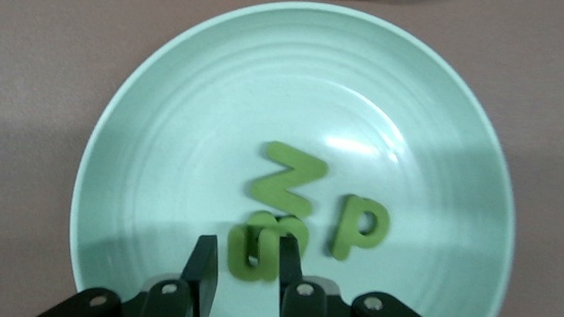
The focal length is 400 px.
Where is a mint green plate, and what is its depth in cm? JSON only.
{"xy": [147, 138], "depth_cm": 18.3}
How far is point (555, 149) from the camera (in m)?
0.216
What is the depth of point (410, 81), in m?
0.193
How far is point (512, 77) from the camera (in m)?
0.215
